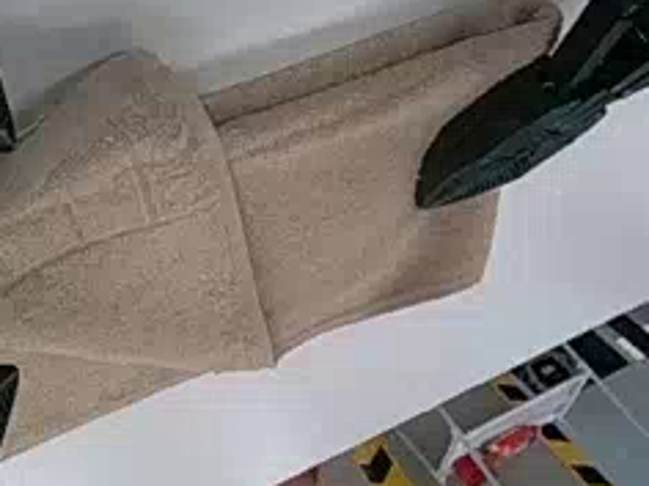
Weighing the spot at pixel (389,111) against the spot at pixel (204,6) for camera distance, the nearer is the spot at pixel (204,6).
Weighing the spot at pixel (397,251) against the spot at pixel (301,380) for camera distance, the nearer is the spot at pixel (397,251).
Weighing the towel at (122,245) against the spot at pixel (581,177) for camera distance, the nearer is the towel at (122,245).
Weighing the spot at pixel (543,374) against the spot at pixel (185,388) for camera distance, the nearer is the spot at pixel (185,388).
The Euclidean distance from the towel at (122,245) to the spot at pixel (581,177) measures 33.7 centimeters.
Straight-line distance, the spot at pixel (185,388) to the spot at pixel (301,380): 9.8 centimeters.
